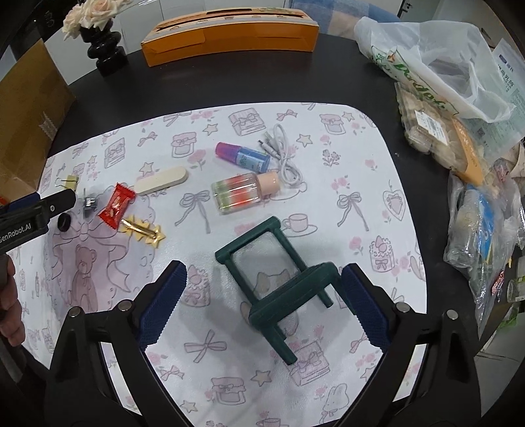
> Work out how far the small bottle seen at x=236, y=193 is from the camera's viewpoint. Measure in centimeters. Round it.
Around 18 centimeters.
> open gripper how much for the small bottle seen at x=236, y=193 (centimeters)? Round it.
Close to 3 centimeters.
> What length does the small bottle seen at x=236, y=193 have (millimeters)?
60 millimeters end to end.
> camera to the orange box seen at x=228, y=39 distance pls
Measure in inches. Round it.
Depth: 11 inches.
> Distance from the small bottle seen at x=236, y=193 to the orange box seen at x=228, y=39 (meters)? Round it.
Around 0.31 meters.
